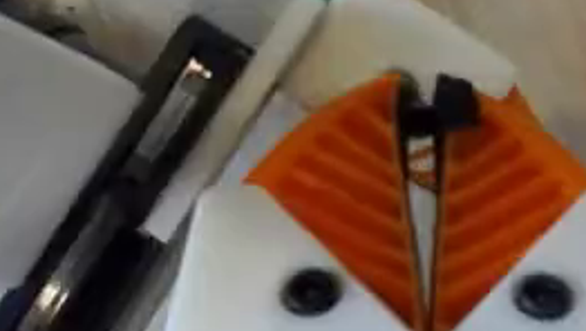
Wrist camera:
Along the camera's viewing axis, the point at 155,21 is 41.3 centimetres out.
Seen from the camera, the point at 562,309 lies at a depth of 13.5 centimetres.
The depth of the point at 121,211 is 20.2 centimetres.
The z-distance from the camera to the point at 517,251 is 15.1 centimetres.
The point at 542,193 sits 16.2 centimetres from the camera.
